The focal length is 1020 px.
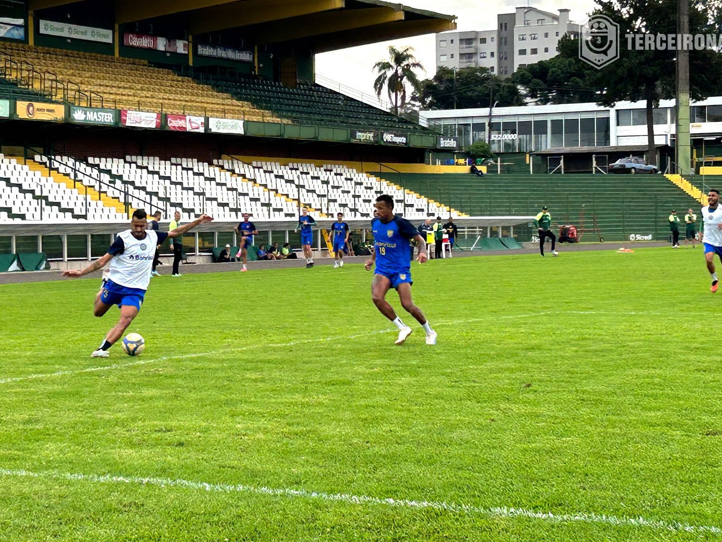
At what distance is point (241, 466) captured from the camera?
21.6 feet

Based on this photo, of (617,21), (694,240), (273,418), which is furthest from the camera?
(617,21)

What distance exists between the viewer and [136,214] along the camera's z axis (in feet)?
38.7

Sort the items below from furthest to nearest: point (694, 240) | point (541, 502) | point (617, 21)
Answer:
point (617, 21) > point (694, 240) > point (541, 502)

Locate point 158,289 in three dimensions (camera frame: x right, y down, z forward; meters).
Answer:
(-5.15, 0.46, 25.58)

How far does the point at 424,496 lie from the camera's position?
587cm

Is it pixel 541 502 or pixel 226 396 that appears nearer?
pixel 541 502

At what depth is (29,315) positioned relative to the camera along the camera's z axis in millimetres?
18165

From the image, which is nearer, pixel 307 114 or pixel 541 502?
pixel 541 502

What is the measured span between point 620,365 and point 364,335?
444 centimetres

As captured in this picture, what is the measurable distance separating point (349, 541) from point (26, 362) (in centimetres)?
757

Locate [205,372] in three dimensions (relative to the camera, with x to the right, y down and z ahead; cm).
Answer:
(-165, 107, 1071)

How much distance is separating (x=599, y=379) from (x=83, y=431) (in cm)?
489

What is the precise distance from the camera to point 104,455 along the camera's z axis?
22.7ft

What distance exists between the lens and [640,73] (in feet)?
254

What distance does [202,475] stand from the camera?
637 centimetres

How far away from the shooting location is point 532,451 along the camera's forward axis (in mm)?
6861

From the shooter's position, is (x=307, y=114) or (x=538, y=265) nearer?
(x=538, y=265)

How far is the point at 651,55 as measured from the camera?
77.3m

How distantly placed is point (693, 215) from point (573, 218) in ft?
28.1

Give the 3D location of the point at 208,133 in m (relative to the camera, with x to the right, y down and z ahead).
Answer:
(-7.80, -7.05, 51.51)

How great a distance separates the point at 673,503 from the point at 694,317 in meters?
10.6

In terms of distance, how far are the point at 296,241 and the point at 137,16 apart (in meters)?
18.7
